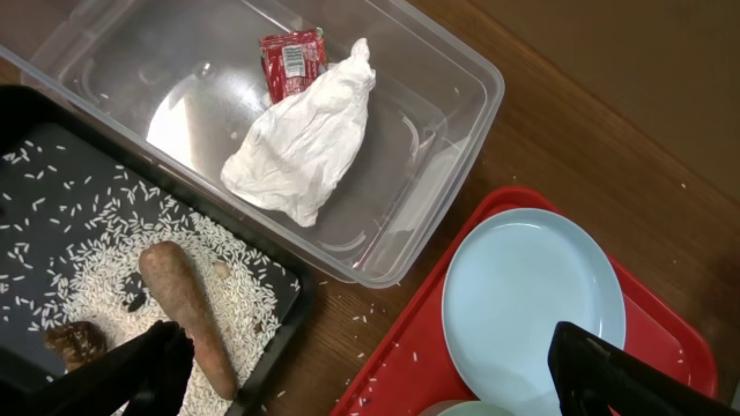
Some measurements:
To bring the fingertips to the black tray at x=23, y=116, the gripper must move 26.7 cm to the left, 1.1 cm up and 21.7 cm forward.
For pointing at the red wrapper at x=293, y=64, the required shift in the wrist image is up.
Measured left/right from the fingertips, the brown food stick at x=185, y=312 sits 13.1 cm to the left.
To reach the red wrapper at x=293, y=64, the hand has to go left.
Relative to the camera, the red wrapper at x=293, y=64 sits at a depth of 31.7 cm.
